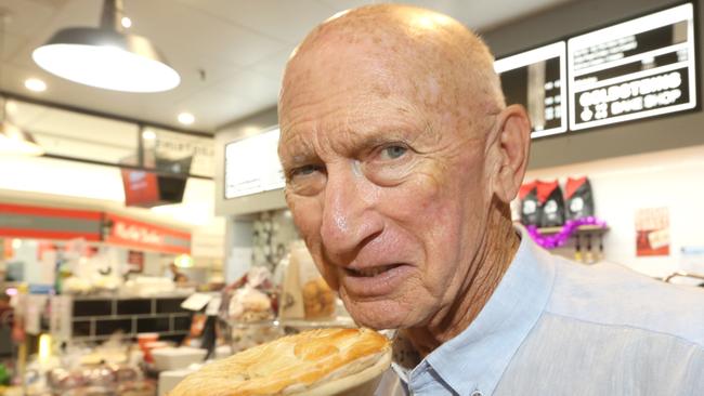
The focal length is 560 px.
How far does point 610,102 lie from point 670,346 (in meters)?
3.07

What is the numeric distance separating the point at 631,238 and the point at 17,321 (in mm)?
4426

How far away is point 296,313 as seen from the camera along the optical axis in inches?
86.0

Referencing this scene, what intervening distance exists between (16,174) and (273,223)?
5509mm

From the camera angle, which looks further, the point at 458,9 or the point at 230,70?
the point at 230,70

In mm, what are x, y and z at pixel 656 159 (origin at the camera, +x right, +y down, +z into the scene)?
(2005, -253, 3701)

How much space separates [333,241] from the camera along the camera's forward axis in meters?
0.88

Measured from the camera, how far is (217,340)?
324 cm

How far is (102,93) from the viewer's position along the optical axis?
6.25 metres

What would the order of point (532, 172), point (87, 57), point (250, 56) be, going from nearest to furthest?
point (87, 57) < point (532, 172) < point (250, 56)

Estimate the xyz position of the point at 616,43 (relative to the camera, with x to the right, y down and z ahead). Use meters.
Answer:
(1.63, -0.95, 3.47)

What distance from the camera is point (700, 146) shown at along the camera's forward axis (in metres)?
3.40

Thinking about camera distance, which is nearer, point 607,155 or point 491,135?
point 491,135

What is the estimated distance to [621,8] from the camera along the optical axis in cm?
374

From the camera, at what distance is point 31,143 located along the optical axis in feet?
17.2

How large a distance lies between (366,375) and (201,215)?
482 inches

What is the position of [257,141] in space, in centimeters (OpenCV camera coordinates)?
(-98, -59, 582)

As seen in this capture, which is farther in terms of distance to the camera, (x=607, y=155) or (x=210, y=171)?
(x=210, y=171)

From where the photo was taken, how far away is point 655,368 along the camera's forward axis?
80 cm

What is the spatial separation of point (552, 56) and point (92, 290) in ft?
12.0

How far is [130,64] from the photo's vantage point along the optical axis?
3.05 meters

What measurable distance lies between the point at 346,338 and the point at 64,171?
421 inches

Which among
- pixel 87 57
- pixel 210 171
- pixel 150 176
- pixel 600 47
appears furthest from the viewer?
pixel 210 171
